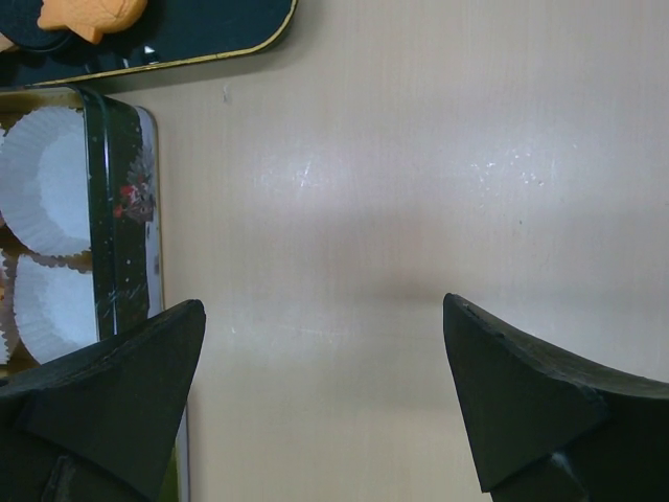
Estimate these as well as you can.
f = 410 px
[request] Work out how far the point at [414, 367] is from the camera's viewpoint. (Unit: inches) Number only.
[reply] 9.4
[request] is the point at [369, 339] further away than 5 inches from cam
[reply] Yes.
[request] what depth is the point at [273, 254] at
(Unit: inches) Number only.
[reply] 9.8
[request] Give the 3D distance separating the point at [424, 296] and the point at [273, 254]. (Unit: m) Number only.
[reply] 0.092
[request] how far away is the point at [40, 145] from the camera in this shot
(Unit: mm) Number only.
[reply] 256
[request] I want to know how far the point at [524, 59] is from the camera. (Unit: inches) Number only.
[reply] 8.3
